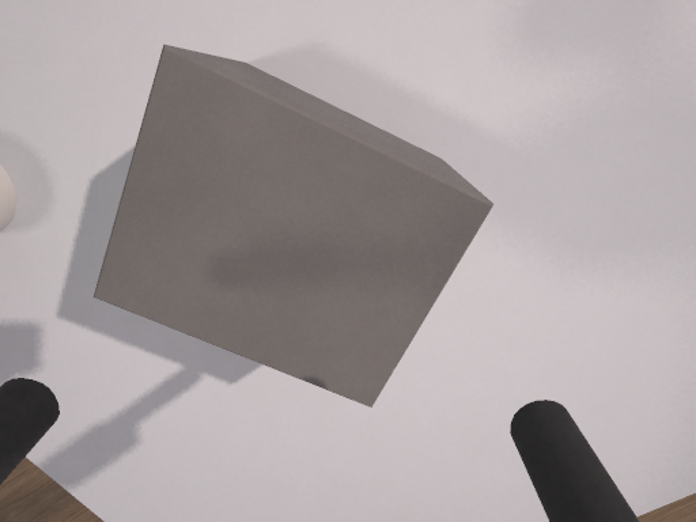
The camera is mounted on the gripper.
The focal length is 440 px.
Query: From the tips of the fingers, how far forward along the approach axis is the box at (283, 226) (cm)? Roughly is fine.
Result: Looks like 6 cm.
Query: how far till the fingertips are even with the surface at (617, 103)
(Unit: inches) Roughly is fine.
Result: Estimated 6 in.
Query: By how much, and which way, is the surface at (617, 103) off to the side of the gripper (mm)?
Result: It comes to 132 mm right.
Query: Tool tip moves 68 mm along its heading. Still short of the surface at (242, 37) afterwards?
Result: Yes.
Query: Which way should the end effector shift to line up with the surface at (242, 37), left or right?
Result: For the surface at (242, 37), it's left.
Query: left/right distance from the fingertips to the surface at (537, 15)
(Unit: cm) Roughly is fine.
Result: 9 cm right or so.
